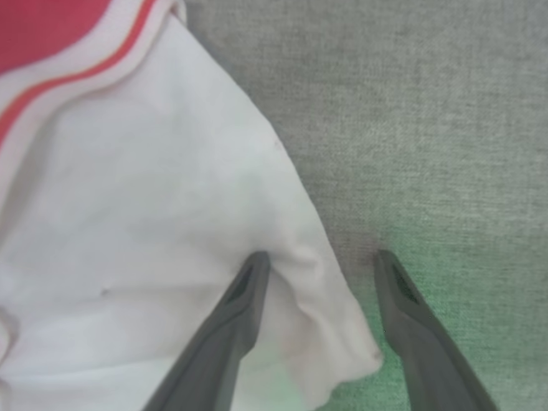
The picture puts the white sleeve at (133,233) at a depth of 0.103 m.
The camera is separated from the spot at pixel (516,83) by 0.091 m.
The spot at pixel (502,382) appears at a camera distance of 0.094 m.
